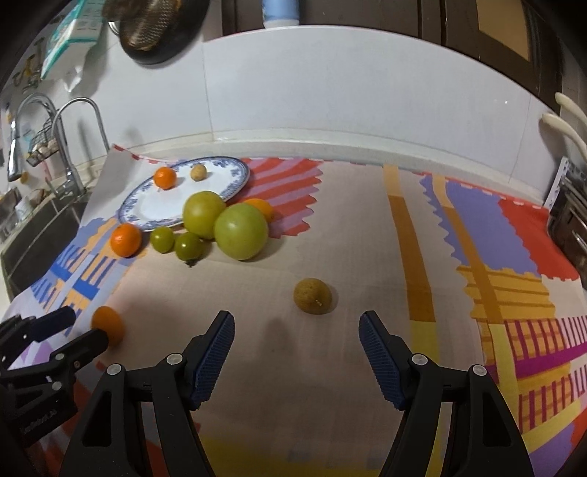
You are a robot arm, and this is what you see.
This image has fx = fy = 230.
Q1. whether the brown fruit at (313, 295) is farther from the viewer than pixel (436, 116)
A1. no

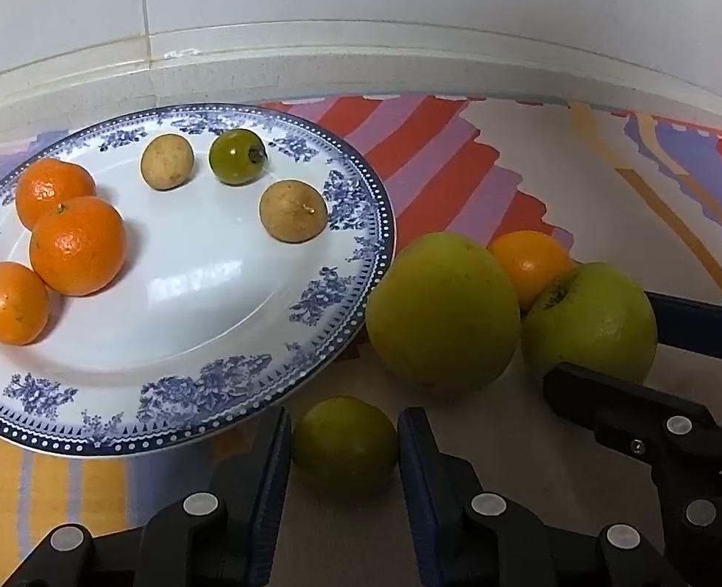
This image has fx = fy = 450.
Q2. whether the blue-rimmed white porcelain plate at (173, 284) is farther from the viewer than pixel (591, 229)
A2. no

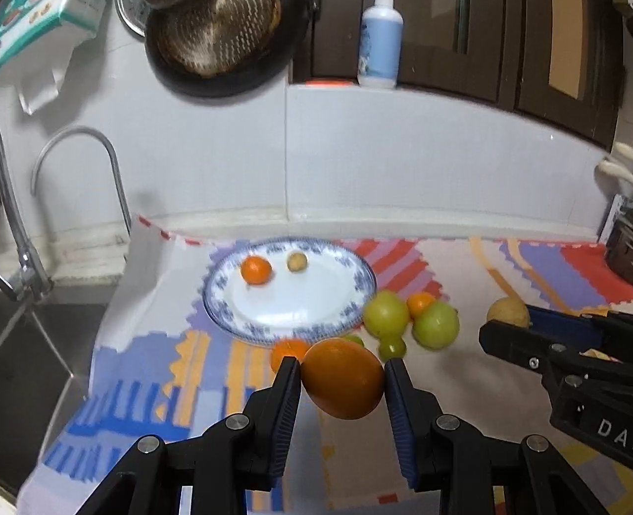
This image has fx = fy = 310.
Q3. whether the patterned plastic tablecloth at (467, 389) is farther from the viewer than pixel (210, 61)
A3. no

